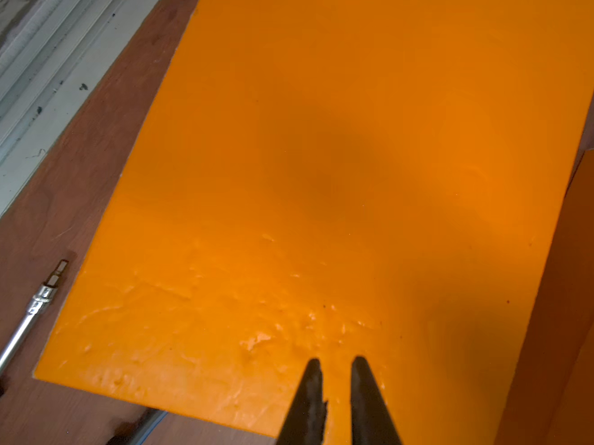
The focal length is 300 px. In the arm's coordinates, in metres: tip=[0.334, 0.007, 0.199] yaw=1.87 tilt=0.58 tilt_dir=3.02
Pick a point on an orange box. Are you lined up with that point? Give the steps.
Orange box: at (332, 215)
Spot straight below the gripper: (305, 303)
Error right in the picture ≈ 0.014 m
Error up in the picture ≈ 0.044 m
Picture right, in the arm's axes = (cos(yaw), sin(yaw)) = (cos(1.87), sin(1.87)) = (-0.295, 0.956)
Picture up, in the arm's axes = (-sin(yaw), cos(yaw)) = (-0.956, -0.295)
Move = error right * picture right + error up * picture up = 0.014 * (-0.295, 0.956) + 0.044 * (-0.956, -0.295) = (-0.046, 0.000) m
Target = tip + move = (0.334, 0.007) + (-0.046, 0.000) = (0.288, 0.007) m
Distance to move = sqrt((-0.046)^2 + 0.000^2) = 0.046 m
Lined up (within 0.02 m)? 0.046 >= 0.02, so no
